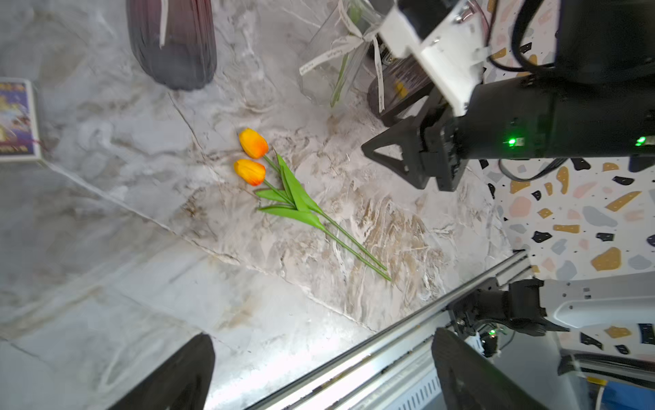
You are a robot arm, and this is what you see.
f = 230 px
- How far does the arm still need to advance before the fingertips are even with the orange tulip at (249, 169) (mm)?
- 255 mm
- Looking at the image, is the orange tulip at (249, 169) situated on the gripper's left or right?
- left
